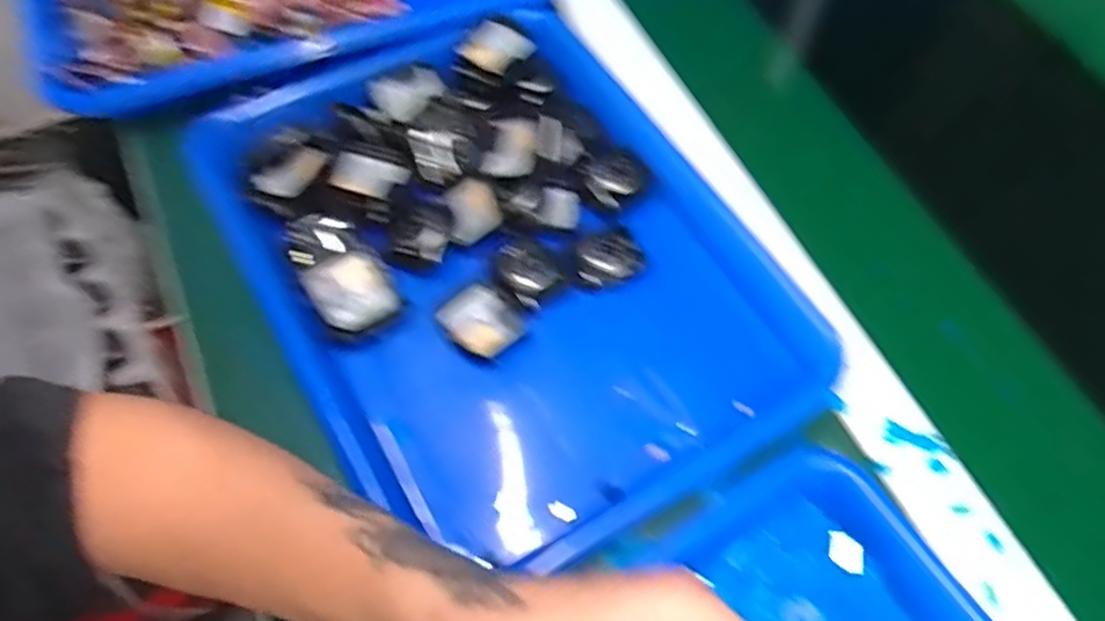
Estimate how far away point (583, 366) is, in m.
0.39
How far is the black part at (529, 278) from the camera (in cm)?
41.1
